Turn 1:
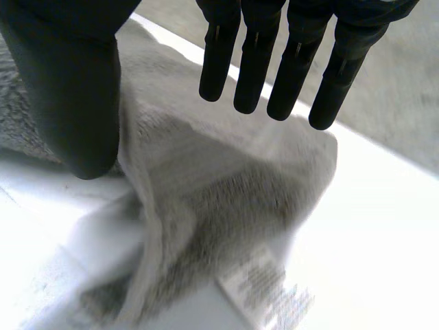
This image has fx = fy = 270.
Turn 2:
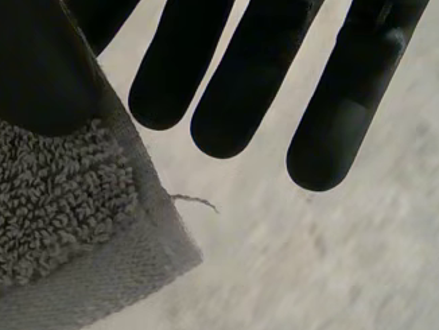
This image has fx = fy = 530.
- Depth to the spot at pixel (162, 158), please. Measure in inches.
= 23.5
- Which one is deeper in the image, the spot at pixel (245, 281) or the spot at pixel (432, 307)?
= spot at pixel (432, 307)
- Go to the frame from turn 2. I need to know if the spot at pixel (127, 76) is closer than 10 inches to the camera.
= No
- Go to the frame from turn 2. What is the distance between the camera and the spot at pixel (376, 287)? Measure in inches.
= 26.8
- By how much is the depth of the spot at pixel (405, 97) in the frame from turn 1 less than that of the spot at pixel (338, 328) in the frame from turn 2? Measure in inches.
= 6.1
